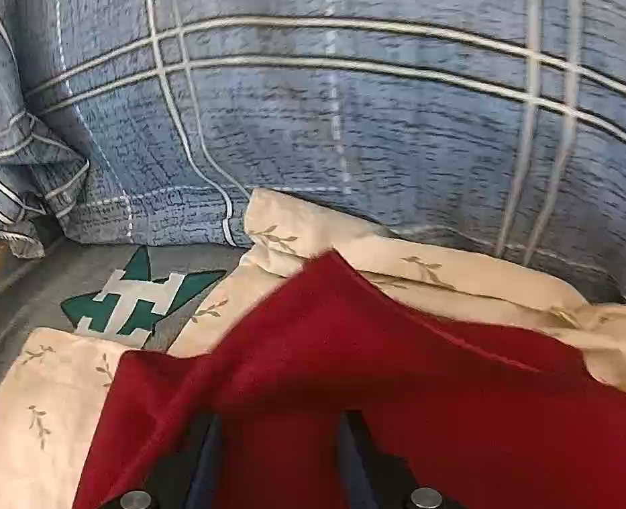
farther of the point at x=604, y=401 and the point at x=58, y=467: the point at x=58, y=467
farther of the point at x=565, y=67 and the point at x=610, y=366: the point at x=610, y=366
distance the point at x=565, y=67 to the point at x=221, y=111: 4.9 in
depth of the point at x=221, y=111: 6.0 in
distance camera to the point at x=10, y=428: 5.9 in
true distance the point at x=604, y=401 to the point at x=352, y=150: 5.1 in
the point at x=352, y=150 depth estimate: 6.0 in
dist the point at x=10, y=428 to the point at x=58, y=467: 1.9 in
